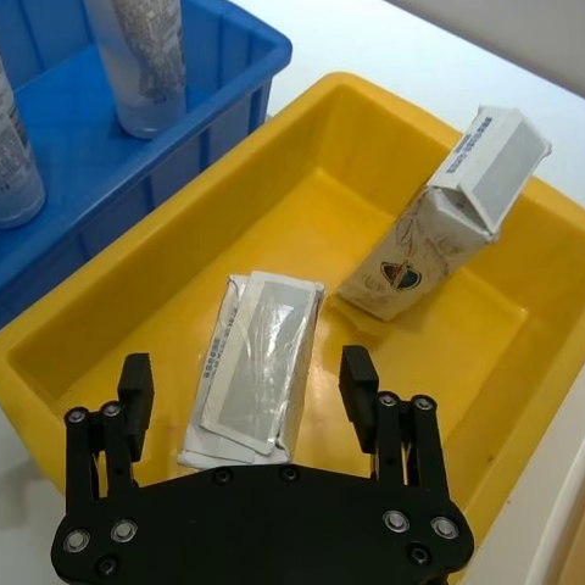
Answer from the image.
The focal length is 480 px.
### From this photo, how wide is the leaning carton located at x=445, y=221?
32 millimeters wide.

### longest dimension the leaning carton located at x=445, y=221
I'd put the leaning carton located at x=445, y=221 at 113 millimeters.

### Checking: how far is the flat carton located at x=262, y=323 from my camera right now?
The depth is 154 millimeters.

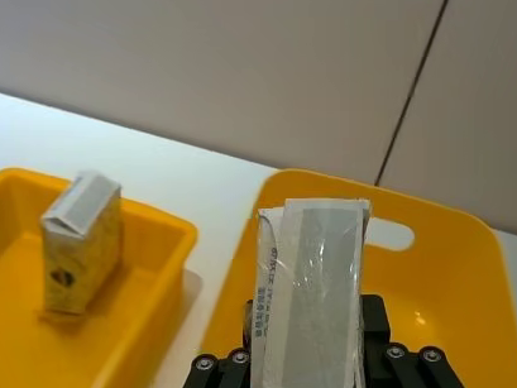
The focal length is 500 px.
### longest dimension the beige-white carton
I'd put the beige-white carton at 115 millimeters.

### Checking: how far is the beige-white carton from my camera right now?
The depth is 347 millimeters.

